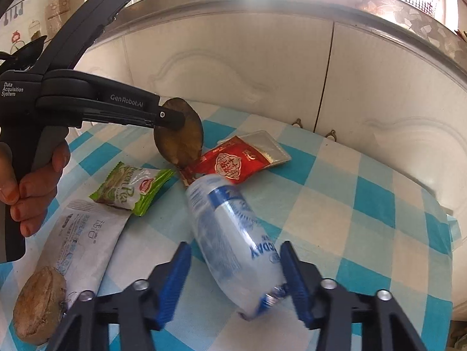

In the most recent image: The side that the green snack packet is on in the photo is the left.
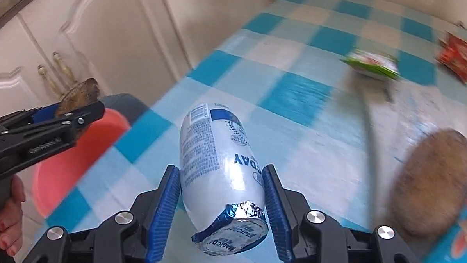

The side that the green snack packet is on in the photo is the right.
